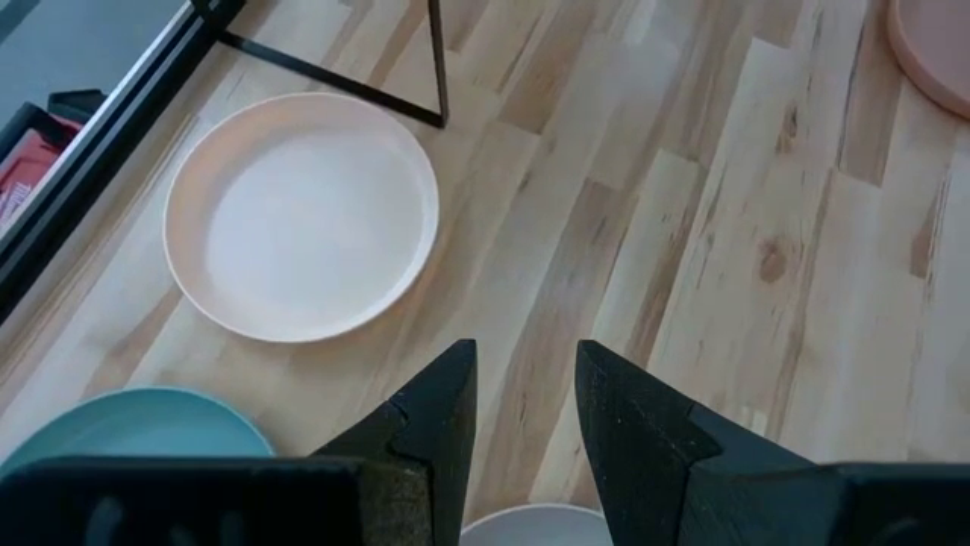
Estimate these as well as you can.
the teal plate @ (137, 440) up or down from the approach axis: down
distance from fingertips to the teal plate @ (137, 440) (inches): 12
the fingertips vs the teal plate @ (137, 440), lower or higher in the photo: higher
